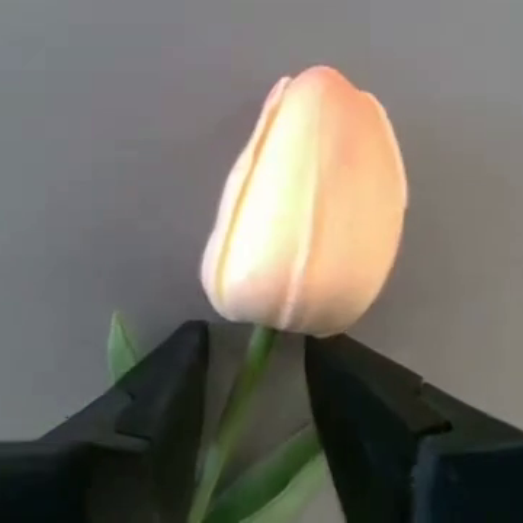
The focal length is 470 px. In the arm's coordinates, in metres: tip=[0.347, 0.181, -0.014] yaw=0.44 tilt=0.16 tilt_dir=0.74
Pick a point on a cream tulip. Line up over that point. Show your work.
Cream tulip: pixel (305, 234)
Spot straight below the gripper: (262, 342)
Error right in the picture ≈ 0.000 m
Error up in the picture ≈ 0.032 m
Picture right, in the arm's axes = (cos(yaw), sin(yaw)) = (cos(0.44), sin(0.44)) = (0.905, 0.426)
Picture up, in the arm's axes = (-sin(yaw), cos(yaw)) = (-0.426, 0.905)
Move = error right × picture right + error up × picture up = 0.000 × (0.905, 0.426) + 0.032 × (-0.426, 0.905) = (-0.014, 0.029) m
Target = tip + move = (0.347, 0.181) + (-0.014, 0.029) = (0.333, 0.210) m
Distance to move = √((-0.014)² + 0.029²) = 0.032 m
Lined up already (within 0.02 m)? 0.032 ≥ 0.02, so no
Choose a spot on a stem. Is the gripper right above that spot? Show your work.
Stem: pixel (218, 449)
Spot straight below the gripper: (262, 342)
Error right in the picture ≈ -0.012 m
Error up in the picture ≈ -0.019 m
Picture right, in the arm's axes = (cos(yaw), sin(yaw)) = (cos(0.44), sin(0.44)) = (0.905, 0.426)
Picture up, in the arm's axes = (-sin(yaw), cos(yaw)) = (-0.426, 0.905)
Move = error right × picture right + error up × picture up = -0.012 × (0.905, 0.426) + (-0.019) × (-0.426, 0.905) = (-0.003, -0.022) m
Target = tip + move = (0.347, 0.181) + (-0.003, -0.022) = (0.344, 0.159) m
Distance to move = √((-0.003)² + (-0.022)²) = 0.022 m
Lined up (within 0.02 m)? 0.022 ≥ 0.02, so no
